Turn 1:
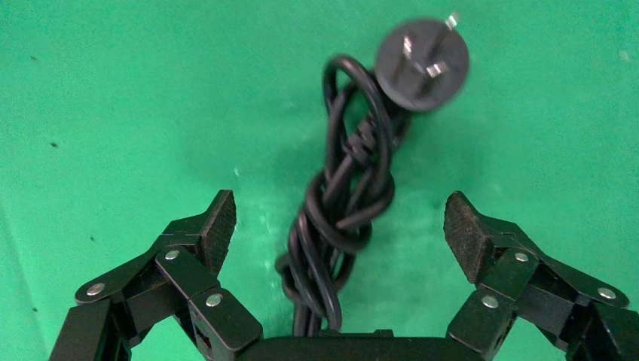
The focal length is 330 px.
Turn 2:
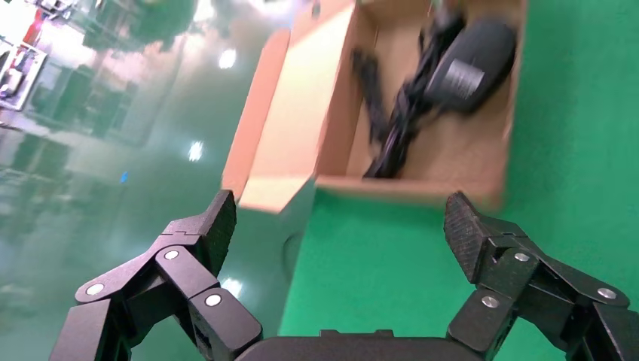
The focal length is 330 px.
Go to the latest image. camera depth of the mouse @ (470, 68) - 26.5 centimetres
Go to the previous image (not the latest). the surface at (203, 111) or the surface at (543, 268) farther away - the surface at (203, 111)
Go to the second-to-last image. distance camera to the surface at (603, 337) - 8.1 centimetres
